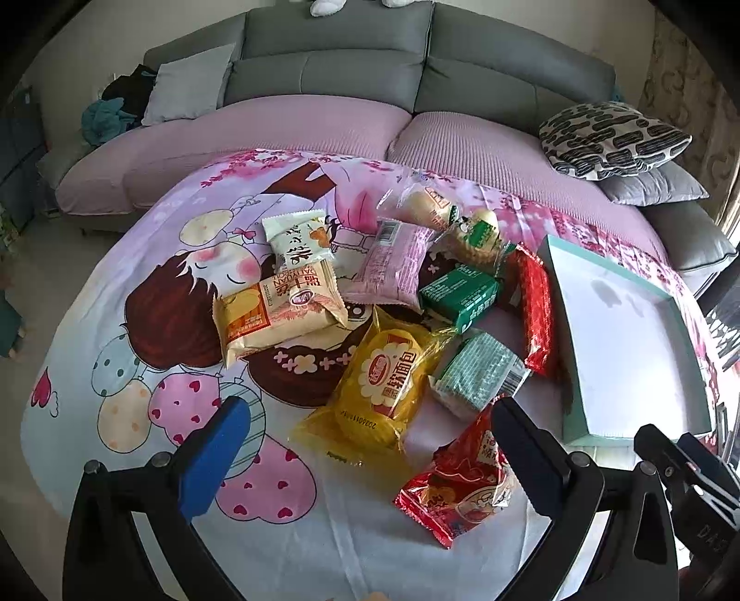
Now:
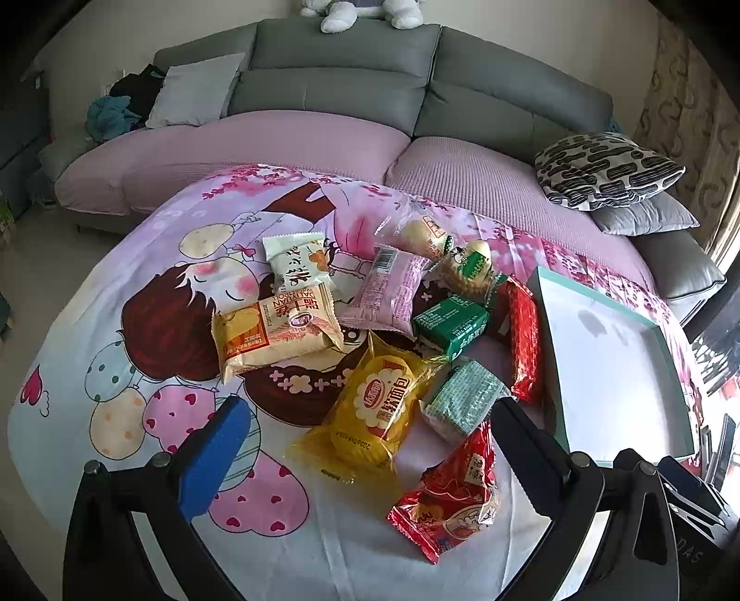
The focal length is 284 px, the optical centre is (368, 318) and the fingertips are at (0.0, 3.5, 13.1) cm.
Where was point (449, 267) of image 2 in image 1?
[455, 237]
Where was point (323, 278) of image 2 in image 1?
[325, 254]
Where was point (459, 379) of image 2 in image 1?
[470, 352]
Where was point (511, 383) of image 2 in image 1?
[525, 355]
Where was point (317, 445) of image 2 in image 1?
[322, 427]
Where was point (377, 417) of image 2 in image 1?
[383, 394]
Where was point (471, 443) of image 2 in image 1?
[483, 420]
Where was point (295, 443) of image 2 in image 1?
[301, 425]
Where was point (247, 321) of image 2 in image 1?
[247, 303]
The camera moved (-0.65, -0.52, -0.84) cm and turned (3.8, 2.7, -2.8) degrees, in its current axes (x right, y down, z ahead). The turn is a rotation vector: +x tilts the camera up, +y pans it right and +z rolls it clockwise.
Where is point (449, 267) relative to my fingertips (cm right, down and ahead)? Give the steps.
In image 1: (455, 237)
Lens distortion: small
Without the rotation = (455, 237) rotated by (-3.8, -2.7, 2.8) degrees = (443, 262)
Disparity in x = 443 - 449 = -6 px, too small to triangulate
Estimated depth ≈ 26.3 cm
Right of the camera ≈ 7.8 cm
Down from the camera ≈ -4.9 cm
From the fingertips = (right, down, depth) - fingertips = (7.8, -4.9, 26.3) - (0.0, 3.5, 13.1) = (7.8, -8.4, 13.2) cm
Would closing now pinch that exact spot? no
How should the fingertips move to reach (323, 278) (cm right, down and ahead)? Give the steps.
In image 1: (325, 254)
Lens distortion: small
Without the rotation = (325, 254) rotated by (-3.8, -2.7, 2.8) degrees = (315, 271)
Disparity in x = 315 - 323 = -8 px, too small to triangulate
Estimated depth ≈ 25.3 cm
Right of the camera = (x - centre x) · depth / focal length = (323 - 368) · 25.3 / 284 = -4.0 cm
Down from the camera = (y - centre y) · depth / focal length = (278 - 318) · 25.3 / 284 = -3.6 cm
From the fingertips = (right, down, depth) - fingertips = (-4.0, -3.6, 25.3) - (0.0, 3.5, 13.1) = (-4.0, -7.1, 12.2) cm
Would closing now pinch that exact spot? no
